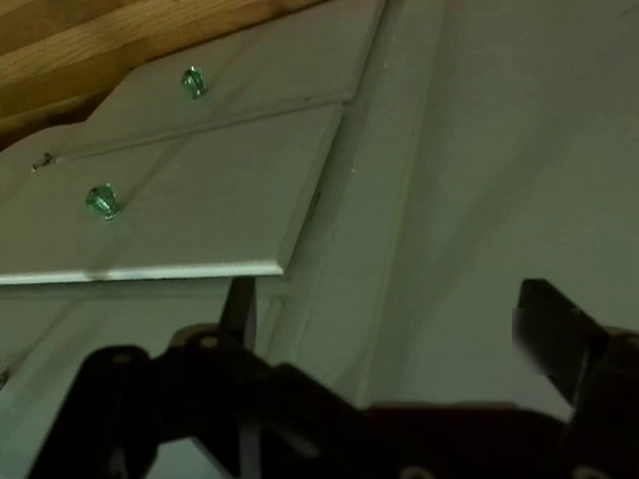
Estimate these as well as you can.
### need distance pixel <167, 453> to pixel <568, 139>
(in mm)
322 mm.

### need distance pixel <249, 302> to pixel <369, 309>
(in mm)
172 mm.

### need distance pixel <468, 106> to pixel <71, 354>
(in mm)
365 mm.

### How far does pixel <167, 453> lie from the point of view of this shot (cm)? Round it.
28 cm.

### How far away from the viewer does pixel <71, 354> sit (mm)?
369 mm.

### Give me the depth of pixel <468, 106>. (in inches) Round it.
15 in.

